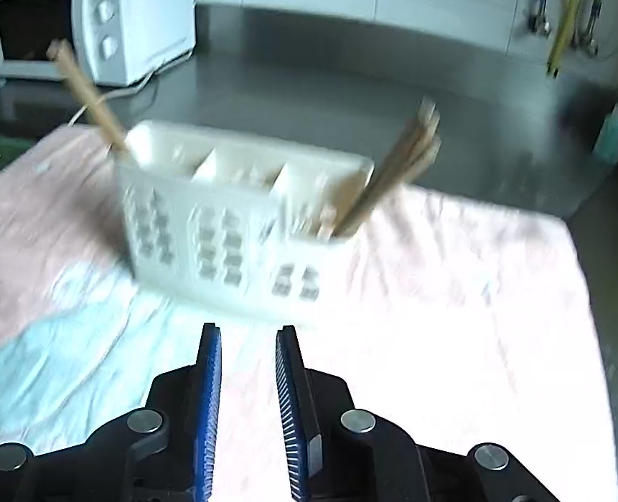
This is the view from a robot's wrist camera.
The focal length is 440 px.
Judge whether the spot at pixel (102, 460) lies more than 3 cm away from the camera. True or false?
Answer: True.
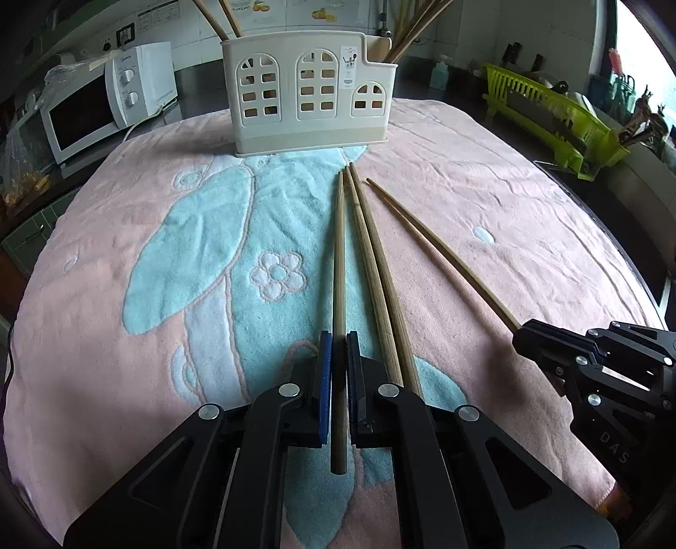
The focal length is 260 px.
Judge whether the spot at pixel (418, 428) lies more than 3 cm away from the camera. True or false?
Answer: True.
